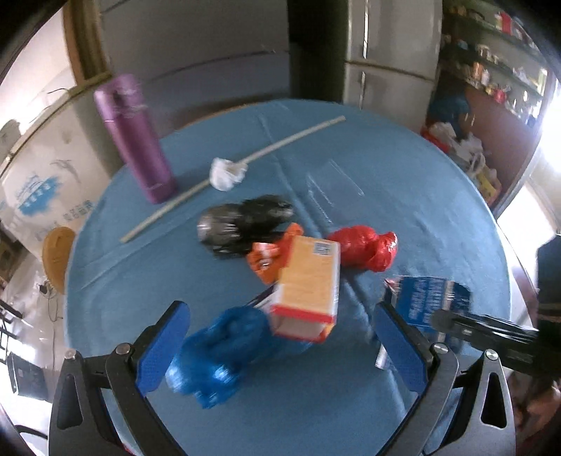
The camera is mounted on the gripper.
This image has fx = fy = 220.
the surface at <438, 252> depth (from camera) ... 26.8 cm
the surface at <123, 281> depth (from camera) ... 24.5 cm
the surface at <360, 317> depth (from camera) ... 22.0 cm
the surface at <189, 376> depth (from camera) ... 13.0 cm
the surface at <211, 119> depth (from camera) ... 55.0 cm
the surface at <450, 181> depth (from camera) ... 38.0 cm
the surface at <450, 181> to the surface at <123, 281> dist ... 67.0 cm
